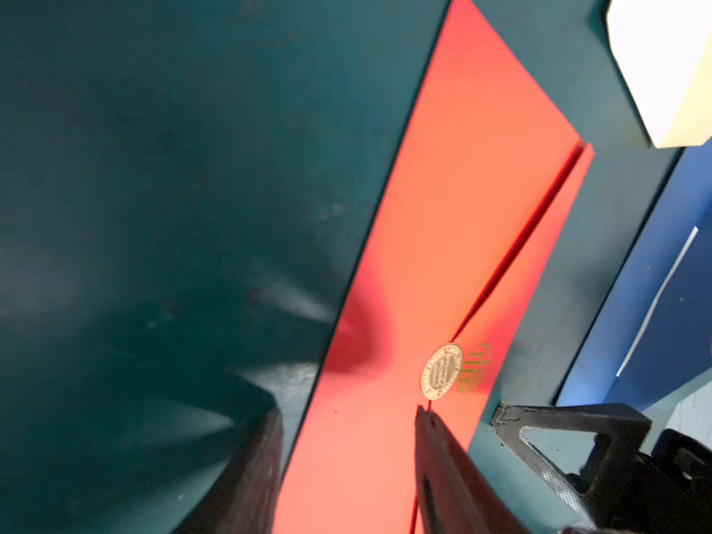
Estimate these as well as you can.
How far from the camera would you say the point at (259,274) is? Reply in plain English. It's about 78 millimeters away.
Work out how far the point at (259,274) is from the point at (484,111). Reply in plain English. About 90 millimeters, straight-line.
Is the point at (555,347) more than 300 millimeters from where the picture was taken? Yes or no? No
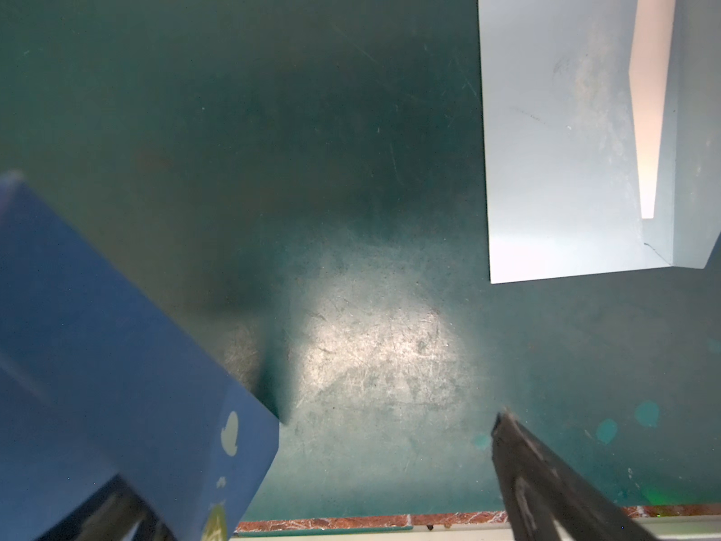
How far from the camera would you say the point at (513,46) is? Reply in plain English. It's about 181 millimeters away.
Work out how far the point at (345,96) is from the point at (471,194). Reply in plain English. About 97 millimeters, straight-line.
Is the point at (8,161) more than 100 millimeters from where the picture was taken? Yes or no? Yes
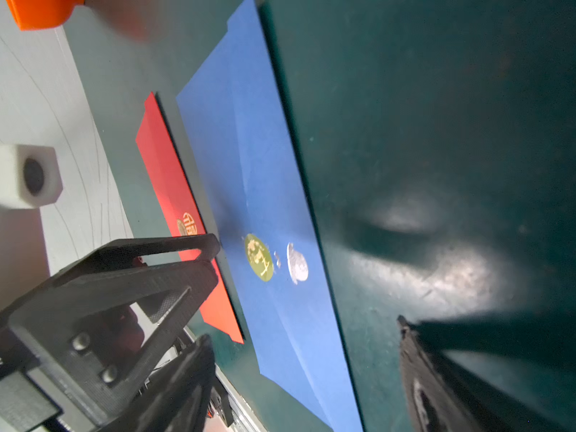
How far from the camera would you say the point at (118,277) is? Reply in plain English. It's about 126 millimeters away.
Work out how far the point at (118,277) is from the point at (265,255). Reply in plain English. About 75 millimeters, straight-line.
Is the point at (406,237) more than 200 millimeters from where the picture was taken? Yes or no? No
